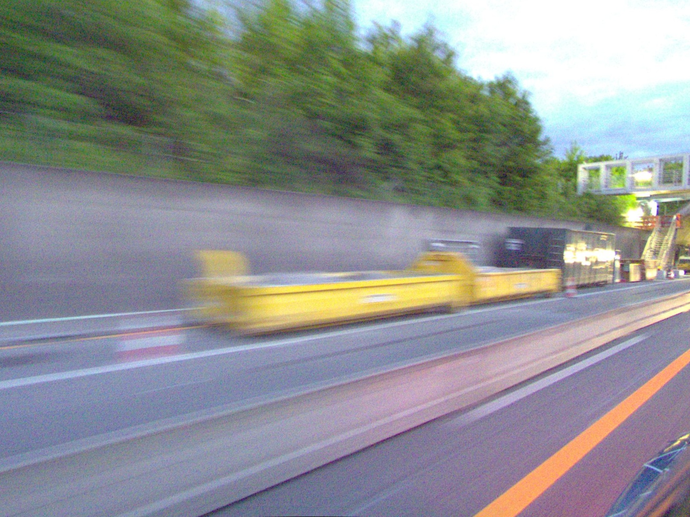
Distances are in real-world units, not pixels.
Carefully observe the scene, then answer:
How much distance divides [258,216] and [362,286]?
4.23 metres

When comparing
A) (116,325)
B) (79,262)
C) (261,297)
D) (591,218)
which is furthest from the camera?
(591,218)

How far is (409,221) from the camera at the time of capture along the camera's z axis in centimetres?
1590

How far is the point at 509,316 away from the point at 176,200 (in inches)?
329

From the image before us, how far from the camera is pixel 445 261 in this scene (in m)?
12.8

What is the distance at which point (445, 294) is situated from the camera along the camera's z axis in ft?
34.5

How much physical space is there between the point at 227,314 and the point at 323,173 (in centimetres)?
792

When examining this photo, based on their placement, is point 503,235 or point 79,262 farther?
point 503,235

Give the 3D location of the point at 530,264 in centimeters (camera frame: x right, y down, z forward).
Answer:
(693, 22, 1665)

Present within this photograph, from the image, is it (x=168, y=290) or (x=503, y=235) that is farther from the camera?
(x=503, y=235)

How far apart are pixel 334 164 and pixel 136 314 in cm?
891

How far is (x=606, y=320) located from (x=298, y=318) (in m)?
5.21

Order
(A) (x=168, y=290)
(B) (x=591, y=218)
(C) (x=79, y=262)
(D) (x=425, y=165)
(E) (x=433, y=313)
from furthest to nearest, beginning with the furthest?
1. (B) (x=591, y=218)
2. (D) (x=425, y=165)
3. (E) (x=433, y=313)
4. (A) (x=168, y=290)
5. (C) (x=79, y=262)

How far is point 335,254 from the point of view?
13.3 metres

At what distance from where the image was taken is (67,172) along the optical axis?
8070 mm

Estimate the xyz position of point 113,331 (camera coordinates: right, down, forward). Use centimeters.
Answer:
(-414, 125, 739)

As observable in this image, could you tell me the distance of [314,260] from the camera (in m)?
12.7

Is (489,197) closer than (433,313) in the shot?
No

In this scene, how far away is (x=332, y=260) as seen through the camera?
1327 centimetres

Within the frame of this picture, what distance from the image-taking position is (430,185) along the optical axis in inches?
828

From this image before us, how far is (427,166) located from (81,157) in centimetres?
1569

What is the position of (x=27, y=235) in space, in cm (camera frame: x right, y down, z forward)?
(-604, -41, 772)

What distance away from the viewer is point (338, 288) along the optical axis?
8.04 m
